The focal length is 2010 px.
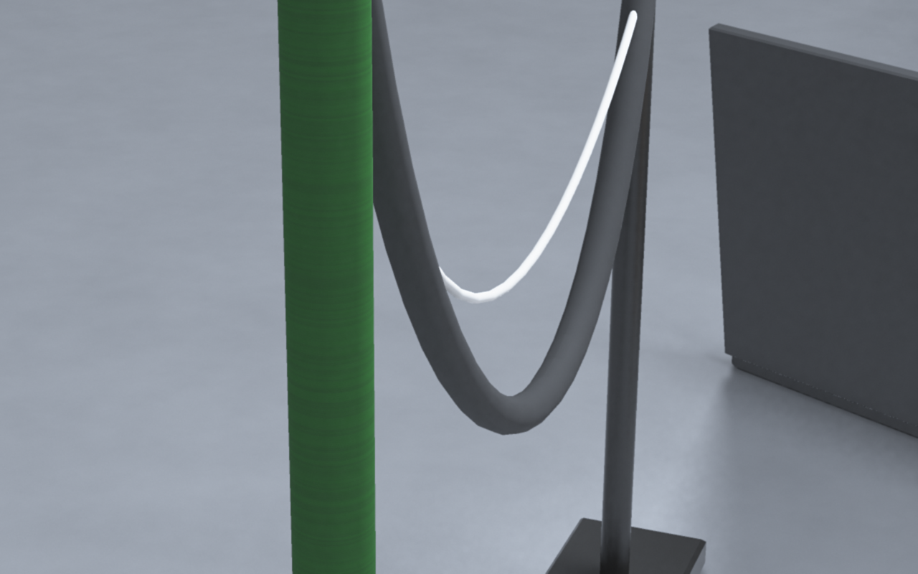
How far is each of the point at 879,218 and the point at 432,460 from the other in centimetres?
25.6

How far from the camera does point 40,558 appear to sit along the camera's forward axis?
933 mm

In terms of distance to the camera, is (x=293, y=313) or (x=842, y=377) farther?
(x=842, y=377)

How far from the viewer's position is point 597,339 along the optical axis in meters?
1.171

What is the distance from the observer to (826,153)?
1018 mm

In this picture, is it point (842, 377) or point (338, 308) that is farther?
point (842, 377)

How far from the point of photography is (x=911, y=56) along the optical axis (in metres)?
1.737

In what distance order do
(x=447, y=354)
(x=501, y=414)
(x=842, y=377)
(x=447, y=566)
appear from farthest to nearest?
(x=842, y=377)
(x=447, y=566)
(x=501, y=414)
(x=447, y=354)

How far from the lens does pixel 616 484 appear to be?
0.869 meters

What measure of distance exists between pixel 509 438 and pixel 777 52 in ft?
0.790

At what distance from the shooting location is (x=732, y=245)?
1094 mm

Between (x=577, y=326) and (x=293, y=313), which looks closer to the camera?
(x=293, y=313)

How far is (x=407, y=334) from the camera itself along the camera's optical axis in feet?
3.856

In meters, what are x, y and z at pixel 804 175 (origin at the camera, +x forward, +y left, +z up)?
(1.035, -0.177, 0.057)

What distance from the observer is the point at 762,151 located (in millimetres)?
1049

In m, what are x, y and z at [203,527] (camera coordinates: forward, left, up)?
(0.961, 0.122, -0.115)

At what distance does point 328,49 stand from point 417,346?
2.203 ft

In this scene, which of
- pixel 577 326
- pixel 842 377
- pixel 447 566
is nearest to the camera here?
pixel 577 326

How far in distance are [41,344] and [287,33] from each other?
2.282 feet

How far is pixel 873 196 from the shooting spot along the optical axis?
1.007m

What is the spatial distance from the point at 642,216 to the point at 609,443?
0.104m

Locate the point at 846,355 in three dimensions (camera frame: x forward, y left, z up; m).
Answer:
(1.066, -0.205, -0.036)

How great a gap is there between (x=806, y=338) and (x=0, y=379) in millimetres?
442
